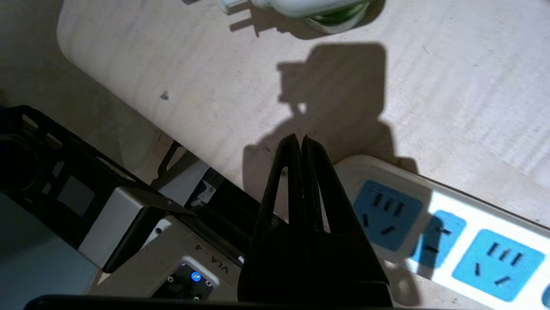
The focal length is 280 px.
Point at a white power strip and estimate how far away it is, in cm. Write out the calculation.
Position in the image: (359, 169)
Opposite edges: (425, 276), (459, 192)
Size in the image = √((459 - 425)² + (276 - 192)²) = 91 px
True size ≈ 5.1 cm
Depth = focal length · true size / size in the image = 280 · 5.1 / 91 = 15.7 cm
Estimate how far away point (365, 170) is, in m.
0.159
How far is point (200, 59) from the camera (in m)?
0.198
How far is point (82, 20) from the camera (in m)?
0.222
